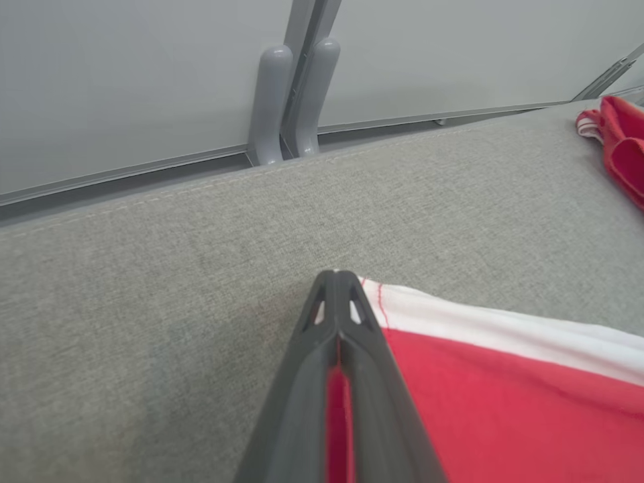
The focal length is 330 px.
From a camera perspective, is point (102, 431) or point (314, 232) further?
point (314, 232)

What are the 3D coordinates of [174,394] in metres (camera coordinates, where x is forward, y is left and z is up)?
(0.098, 0.044, -0.046)

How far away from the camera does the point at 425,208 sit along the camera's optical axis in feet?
0.575

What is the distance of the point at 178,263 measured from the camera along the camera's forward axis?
0.120 metres

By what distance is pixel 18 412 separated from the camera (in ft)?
0.284

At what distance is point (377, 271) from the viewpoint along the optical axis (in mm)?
149

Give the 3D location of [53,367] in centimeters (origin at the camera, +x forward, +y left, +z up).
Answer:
(9.4, 7.6, -3.6)

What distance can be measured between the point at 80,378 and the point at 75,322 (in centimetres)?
1.7

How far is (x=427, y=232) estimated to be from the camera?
16.9 centimetres

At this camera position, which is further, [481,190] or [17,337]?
[481,190]

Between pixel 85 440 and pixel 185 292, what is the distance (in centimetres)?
4.8

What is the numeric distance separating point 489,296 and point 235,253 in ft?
0.408

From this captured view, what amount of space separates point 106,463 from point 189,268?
0.061m

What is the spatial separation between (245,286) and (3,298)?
0.235 feet

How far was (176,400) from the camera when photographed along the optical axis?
97mm

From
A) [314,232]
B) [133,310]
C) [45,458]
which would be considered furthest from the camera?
[314,232]

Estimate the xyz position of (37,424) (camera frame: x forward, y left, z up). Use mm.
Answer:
(86, 76, -49)

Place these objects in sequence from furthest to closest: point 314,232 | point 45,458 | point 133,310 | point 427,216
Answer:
point 427,216, point 314,232, point 133,310, point 45,458

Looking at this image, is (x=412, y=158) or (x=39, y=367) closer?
(x=39, y=367)

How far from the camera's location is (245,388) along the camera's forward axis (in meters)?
0.105

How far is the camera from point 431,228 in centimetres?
17.1

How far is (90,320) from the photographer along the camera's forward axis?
4.05 inches

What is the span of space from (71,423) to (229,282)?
2.32 inches
